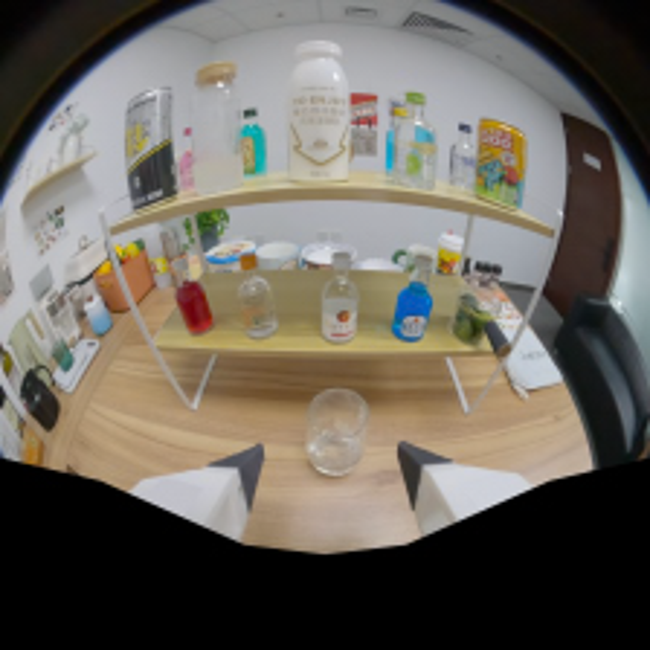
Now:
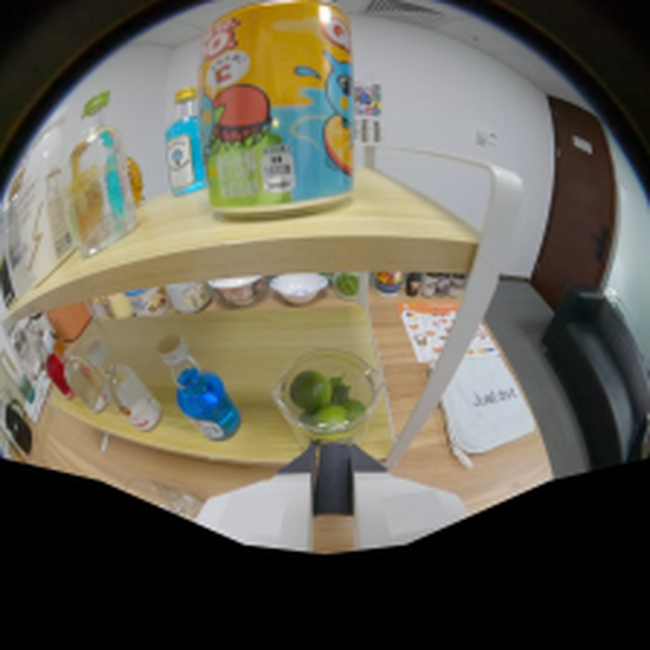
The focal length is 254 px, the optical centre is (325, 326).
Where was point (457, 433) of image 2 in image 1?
[515, 374]
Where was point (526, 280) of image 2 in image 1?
[539, 289]
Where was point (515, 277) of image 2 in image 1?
[529, 286]
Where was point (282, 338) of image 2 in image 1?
hidden
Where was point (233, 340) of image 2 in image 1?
[385, 288]
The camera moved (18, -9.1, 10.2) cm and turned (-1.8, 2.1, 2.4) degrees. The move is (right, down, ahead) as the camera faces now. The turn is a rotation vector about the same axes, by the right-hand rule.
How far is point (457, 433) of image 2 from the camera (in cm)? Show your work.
Same point in image 1: (515, 374)
Lens distortion: too large to triangulate
Depth by eye ≈ 31.5 cm
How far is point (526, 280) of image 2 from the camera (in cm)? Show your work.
Same point in image 1: (539, 289)
Lens distortion: too large to triangulate
Depth by eye ≈ 213.5 cm
